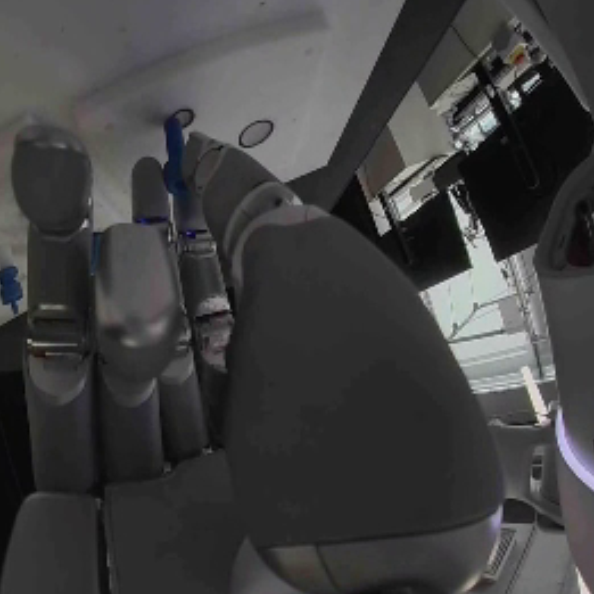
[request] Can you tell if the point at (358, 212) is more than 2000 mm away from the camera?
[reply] No
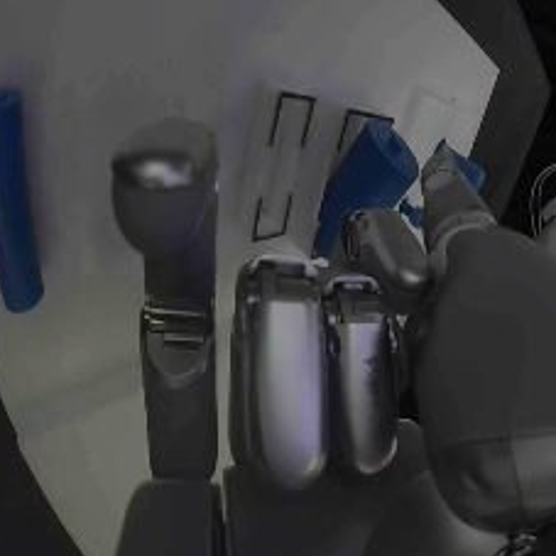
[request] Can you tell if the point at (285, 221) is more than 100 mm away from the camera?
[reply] Yes
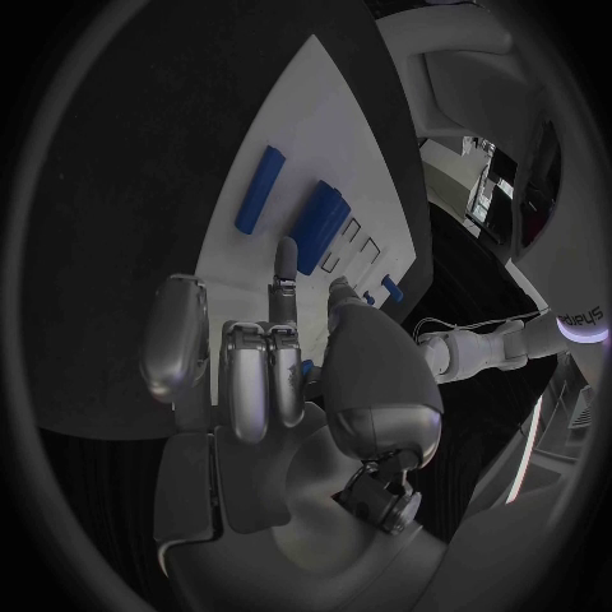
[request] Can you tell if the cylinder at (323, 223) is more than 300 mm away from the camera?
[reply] No
